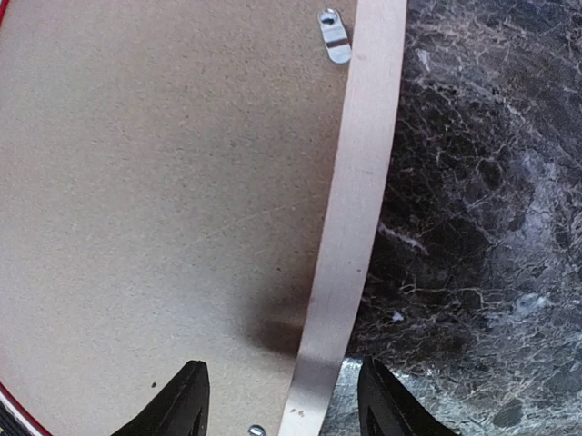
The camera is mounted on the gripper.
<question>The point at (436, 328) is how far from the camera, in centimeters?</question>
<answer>Its depth is about 10.2 cm.</answer>
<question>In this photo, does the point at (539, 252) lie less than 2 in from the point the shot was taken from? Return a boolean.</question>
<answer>False</answer>
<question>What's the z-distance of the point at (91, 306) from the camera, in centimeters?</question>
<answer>The point at (91, 306) sits about 13.5 cm away.</answer>
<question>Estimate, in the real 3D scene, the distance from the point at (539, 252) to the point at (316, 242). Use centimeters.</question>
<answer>Around 8.7 cm, point to point.</answer>
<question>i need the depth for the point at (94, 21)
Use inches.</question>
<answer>Its depth is about 4.8 in.</answer>
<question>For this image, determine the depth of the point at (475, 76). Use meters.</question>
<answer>I'd estimate 0.090 m.</answer>
